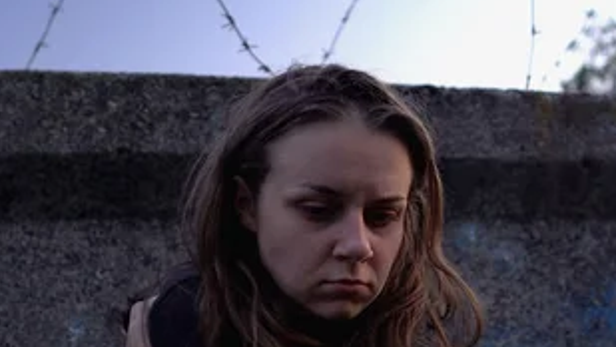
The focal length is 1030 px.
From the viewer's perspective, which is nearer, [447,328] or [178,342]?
[178,342]

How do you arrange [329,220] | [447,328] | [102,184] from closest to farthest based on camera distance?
[329,220]
[447,328]
[102,184]

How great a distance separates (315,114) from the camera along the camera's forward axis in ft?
4.71

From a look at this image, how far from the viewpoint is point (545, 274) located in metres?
2.36

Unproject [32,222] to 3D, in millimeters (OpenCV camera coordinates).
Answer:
(-563, 101, 2162)

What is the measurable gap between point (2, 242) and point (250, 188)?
2.75 feet

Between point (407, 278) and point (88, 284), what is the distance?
838mm

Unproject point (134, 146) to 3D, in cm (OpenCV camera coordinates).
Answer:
(-36, -6, 220)

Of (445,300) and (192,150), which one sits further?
(192,150)

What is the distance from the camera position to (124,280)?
217cm

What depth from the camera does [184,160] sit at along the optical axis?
2219 mm

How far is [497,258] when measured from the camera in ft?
7.68

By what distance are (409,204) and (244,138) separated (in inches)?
11.6

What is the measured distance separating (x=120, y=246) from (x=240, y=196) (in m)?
0.73

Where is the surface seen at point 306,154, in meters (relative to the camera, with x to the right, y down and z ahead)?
(0.00, -0.03, 1.42)

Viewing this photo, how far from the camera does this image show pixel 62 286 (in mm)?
2142

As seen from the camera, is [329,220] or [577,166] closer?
[329,220]

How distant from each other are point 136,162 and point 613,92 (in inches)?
45.9

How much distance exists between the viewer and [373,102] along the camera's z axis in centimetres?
147

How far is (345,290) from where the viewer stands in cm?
140

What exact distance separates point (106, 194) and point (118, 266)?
0.50 ft

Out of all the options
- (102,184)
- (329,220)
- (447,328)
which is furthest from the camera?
(102,184)

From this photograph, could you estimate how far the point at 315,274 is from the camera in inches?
55.2
